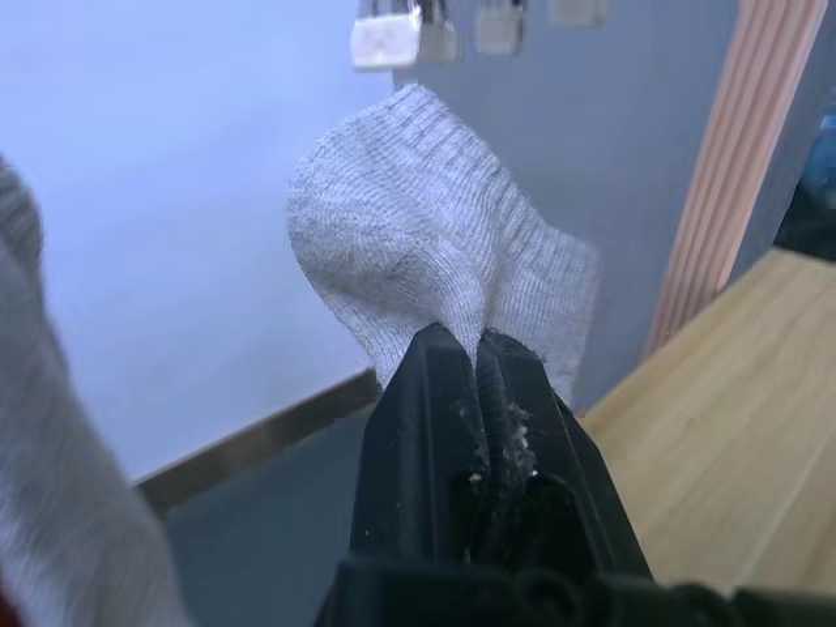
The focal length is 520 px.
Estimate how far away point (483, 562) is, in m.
0.064
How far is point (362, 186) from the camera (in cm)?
10.9
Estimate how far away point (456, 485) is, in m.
0.060
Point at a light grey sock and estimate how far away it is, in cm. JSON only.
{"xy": [413, 229], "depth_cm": 10.3}
